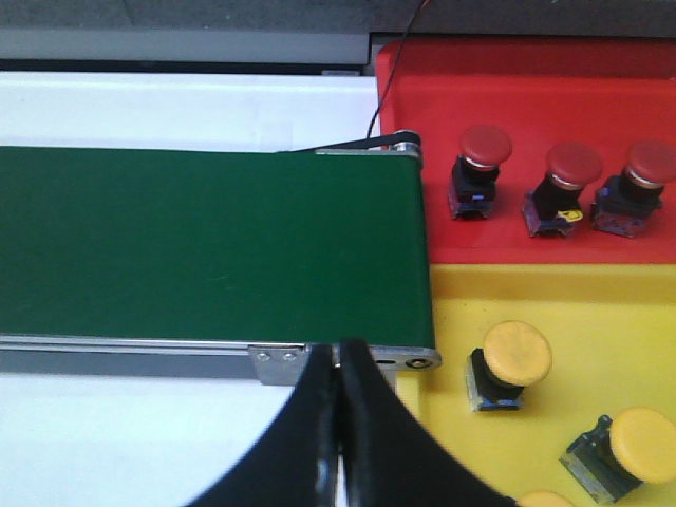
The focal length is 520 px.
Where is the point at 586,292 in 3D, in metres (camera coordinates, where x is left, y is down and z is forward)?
(-0.186, 0.037, 0.386)

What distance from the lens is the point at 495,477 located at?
329mm

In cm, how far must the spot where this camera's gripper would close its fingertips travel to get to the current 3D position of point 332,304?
20.2

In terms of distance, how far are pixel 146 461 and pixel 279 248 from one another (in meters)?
0.161

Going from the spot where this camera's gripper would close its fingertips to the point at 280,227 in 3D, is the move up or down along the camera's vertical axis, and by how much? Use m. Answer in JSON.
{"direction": "up", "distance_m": 0.041}

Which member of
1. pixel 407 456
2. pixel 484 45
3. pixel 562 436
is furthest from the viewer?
pixel 484 45

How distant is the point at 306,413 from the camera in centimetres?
8.3

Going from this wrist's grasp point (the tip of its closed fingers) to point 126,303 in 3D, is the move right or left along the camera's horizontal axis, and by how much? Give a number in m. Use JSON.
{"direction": "left", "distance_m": 0.130}

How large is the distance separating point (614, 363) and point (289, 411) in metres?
0.354

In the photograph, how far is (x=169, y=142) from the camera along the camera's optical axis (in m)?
0.488

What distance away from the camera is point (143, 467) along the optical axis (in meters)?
0.337

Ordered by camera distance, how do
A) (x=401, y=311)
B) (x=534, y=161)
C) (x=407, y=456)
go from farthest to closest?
(x=534, y=161), (x=401, y=311), (x=407, y=456)

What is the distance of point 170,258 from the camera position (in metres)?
0.335

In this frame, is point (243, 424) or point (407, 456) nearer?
point (407, 456)

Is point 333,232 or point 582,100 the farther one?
point 582,100

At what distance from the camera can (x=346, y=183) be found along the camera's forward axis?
36.9 centimetres

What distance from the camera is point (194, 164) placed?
14.82 inches

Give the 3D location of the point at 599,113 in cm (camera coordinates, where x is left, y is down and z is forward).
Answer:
(-25.4, -12.2, 50.3)

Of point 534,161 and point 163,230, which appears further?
point 534,161

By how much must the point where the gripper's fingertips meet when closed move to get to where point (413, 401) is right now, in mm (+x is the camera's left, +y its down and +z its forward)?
(-46, 69, 211)

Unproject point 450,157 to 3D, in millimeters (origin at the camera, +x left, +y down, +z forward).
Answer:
(-105, -76, 472)

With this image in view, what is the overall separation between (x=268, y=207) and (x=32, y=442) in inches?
8.62

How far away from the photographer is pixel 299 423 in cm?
8.0

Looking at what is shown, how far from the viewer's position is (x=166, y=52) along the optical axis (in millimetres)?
526

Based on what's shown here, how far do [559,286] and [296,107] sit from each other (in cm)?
29.2

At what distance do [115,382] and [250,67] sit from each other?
338 millimetres

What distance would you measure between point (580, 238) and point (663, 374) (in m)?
0.116
